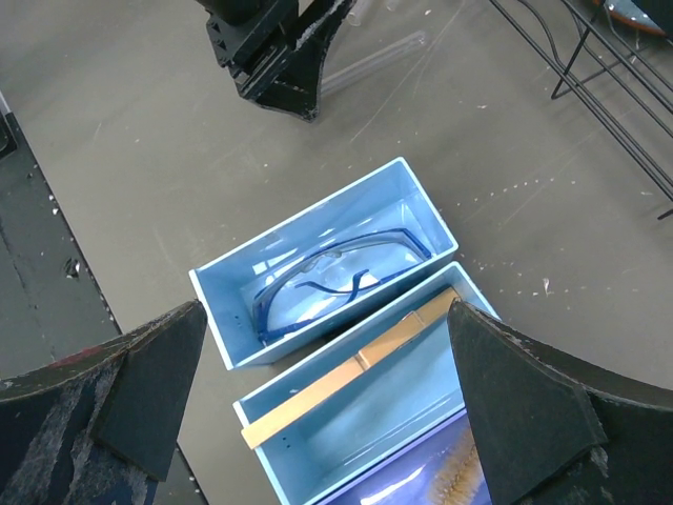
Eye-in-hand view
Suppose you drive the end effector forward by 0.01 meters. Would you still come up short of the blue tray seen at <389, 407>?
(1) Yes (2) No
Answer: 1
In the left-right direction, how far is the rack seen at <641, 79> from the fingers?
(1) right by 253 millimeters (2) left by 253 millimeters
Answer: 1
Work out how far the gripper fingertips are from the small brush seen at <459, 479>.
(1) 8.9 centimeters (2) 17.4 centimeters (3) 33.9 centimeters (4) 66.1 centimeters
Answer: 2
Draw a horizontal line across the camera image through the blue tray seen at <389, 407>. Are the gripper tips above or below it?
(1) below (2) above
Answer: 2
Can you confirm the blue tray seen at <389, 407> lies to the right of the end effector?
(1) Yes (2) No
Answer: 1
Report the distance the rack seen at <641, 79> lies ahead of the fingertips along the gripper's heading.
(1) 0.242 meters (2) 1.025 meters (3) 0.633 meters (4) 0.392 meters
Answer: 1
